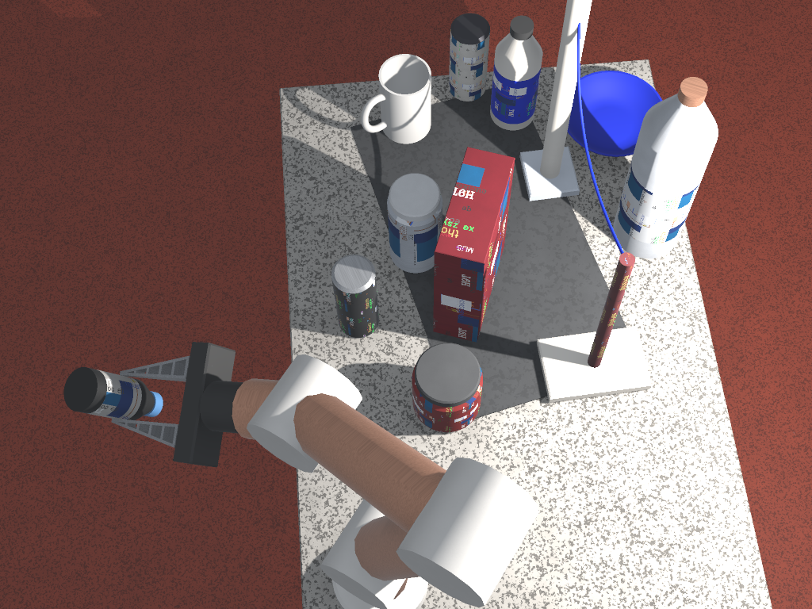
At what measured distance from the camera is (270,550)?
206.0 centimetres

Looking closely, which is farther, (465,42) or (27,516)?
(27,516)

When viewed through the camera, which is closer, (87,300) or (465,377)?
(465,377)

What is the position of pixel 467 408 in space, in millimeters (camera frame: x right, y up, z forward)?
(73, -124, 1365)

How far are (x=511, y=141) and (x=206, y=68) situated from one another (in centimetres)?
113.9

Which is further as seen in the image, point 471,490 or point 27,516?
point 27,516

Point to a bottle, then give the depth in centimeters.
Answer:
(666, 171), 134.8 centimeters

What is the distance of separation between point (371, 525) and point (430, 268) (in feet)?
1.508

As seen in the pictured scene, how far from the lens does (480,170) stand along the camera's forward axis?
134.3cm

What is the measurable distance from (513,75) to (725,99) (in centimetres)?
112.5

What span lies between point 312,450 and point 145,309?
124.7cm

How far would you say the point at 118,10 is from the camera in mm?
2623

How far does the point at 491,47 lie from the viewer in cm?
255.9

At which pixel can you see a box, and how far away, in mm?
[471,243], 1299 mm

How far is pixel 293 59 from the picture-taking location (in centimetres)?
255.3

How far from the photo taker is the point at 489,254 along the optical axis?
1331 mm

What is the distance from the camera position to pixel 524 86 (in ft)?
5.041

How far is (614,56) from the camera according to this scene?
2543 millimetres

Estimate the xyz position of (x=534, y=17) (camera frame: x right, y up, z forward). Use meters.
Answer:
(0.290, 0.646, 2.595)
